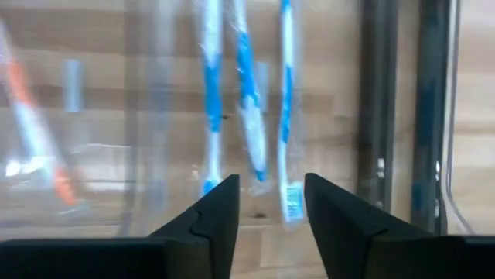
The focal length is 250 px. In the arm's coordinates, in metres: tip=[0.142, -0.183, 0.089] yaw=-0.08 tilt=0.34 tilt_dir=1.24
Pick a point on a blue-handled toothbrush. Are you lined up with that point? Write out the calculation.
Blue-handled toothbrush: pixel (212, 16)
Spot straight below the gripper: (255, 157)
Error right in the picture ≈ -0.035 m
Error up in the picture ≈ 0.109 m
Picture right, in the arm's axes = (cos(yaw), sin(yaw)) = (cos(-0.08), sin(-0.08)) = (0.997, -0.080)
Picture up, in the arm's axes = (-sin(yaw), cos(yaw)) = (0.080, 0.997)
Move = error right * picture right + error up * picture up = -0.035 * (0.997, -0.080) + 0.109 * (0.080, 0.997) = (-0.026, 0.111) m
Target = tip + move = (0.142, -0.183) + (-0.026, 0.111) = (0.116, -0.072) m
Length of the move = sqrt((-0.026)^2 + 0.111^2) = 0.114 m
Lined up (within 0.02 m)? 0.114 >= 0.02, so no
